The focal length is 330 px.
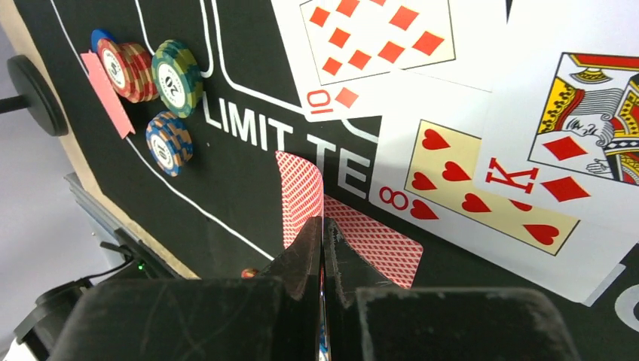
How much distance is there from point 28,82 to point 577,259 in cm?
56.9

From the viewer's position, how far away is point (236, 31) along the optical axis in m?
0.16

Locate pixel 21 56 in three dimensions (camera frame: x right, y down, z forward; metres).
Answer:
(-0.391, -0.166, 0.416)

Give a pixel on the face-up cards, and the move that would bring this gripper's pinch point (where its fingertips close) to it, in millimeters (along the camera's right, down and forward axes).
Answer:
[483, 184], offset (58, -26, -32)

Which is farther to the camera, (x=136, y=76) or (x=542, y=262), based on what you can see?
(x=136, y=76)

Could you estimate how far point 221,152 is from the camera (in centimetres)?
21.9

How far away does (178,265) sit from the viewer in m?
0.41

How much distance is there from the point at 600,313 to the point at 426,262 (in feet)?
0.20

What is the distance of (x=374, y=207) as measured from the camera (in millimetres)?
154

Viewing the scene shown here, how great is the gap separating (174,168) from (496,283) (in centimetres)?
21.6

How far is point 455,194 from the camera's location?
0.410ft

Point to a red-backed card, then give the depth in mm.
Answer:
[298,192], 179 mm

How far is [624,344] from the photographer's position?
0.11 m

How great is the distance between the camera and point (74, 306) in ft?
1.28

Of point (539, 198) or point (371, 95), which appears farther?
point (371, 95)

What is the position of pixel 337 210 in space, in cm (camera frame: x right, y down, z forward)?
(0.6, 1.3, 17.0)

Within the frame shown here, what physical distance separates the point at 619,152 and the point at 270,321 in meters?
0.10

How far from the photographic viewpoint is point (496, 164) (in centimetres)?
11.0

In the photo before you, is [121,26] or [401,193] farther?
[121,26]
